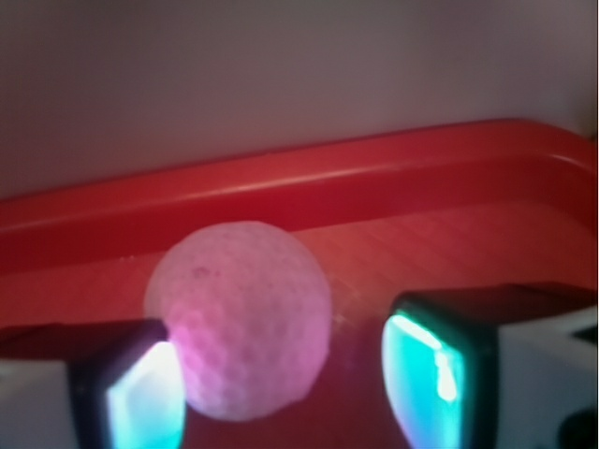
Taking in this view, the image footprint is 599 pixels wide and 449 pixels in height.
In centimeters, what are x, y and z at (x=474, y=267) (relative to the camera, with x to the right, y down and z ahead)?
(5.9, 1.2, 9.3)

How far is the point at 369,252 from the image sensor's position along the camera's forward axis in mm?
95

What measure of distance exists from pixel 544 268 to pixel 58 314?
0.151 m

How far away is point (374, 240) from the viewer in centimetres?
9.6

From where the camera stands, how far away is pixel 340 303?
8.9 centimetres

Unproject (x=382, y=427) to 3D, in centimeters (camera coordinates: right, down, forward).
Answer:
(2.6, 5.2, 7.8)

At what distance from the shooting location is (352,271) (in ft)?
0.303

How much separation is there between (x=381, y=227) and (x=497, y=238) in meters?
0.038

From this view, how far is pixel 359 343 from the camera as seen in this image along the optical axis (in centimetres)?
8.5

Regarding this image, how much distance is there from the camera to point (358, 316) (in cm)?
8.8

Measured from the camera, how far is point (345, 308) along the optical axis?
3.49 inches

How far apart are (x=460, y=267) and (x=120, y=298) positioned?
10.3 centimetres

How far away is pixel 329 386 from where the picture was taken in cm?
8.2

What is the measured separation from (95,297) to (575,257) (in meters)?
0.152

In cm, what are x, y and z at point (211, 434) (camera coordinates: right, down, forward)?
(-1.9, 5.3, 7.7)

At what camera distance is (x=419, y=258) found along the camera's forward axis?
0.094 meters

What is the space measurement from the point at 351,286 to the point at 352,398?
30 millimetres
